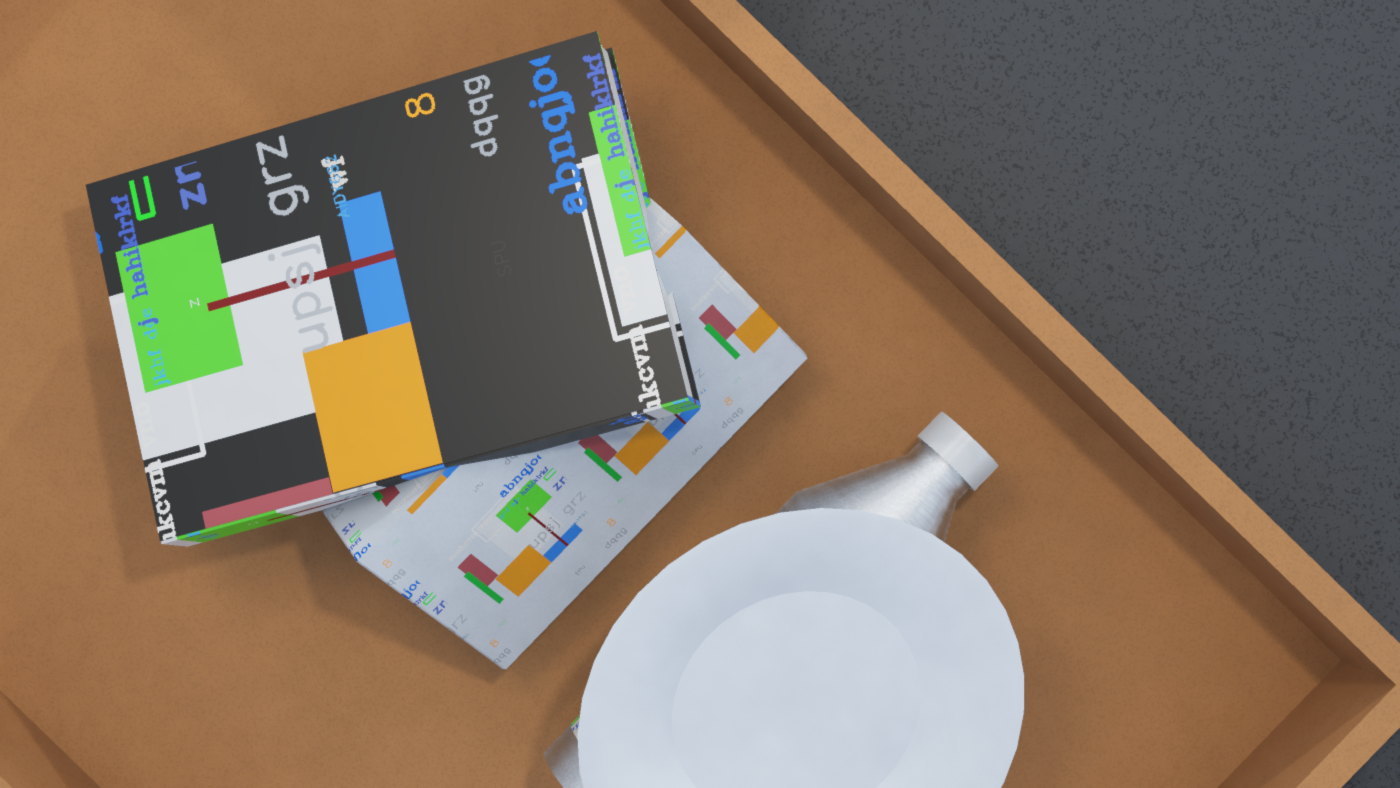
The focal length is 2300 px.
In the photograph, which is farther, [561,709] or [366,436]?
[561,709]

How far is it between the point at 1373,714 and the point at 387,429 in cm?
37.1

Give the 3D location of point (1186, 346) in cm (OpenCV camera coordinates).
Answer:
(19.2, -1.9, 90.7)

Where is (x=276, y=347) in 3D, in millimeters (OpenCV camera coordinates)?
(-153, -17, 832)

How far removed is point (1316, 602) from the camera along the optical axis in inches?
32.79

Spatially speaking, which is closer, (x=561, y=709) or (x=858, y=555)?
(x=858, y=555)

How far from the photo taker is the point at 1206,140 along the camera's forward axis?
906 mm

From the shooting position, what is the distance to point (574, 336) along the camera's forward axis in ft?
2.66

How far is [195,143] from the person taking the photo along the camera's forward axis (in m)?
0.90

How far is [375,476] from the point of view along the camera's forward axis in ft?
2.69

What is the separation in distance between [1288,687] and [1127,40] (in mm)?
263

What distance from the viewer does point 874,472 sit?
33.94 inches

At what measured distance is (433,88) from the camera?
83.1 cm

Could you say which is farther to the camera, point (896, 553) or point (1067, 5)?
point (1067, 5)

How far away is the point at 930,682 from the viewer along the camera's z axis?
84.2 cm

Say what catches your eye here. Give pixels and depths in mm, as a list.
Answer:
- book (389,292): 826 mm

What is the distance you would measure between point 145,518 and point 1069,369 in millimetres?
365

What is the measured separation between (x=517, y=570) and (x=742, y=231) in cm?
16.2
